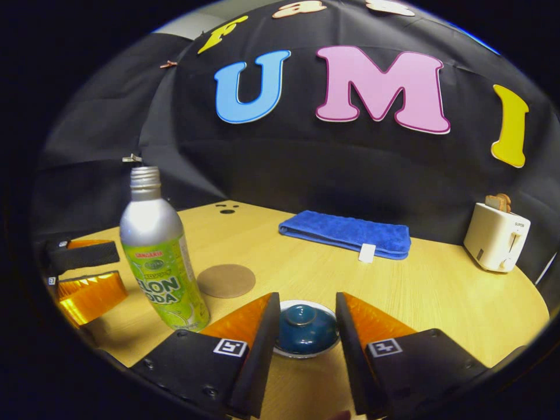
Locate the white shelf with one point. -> I don't see any white shelf in this image.
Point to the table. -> (x=436, y=298)
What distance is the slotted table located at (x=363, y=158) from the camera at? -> I'd need a view that shows the slotted table, and this one doesn't.
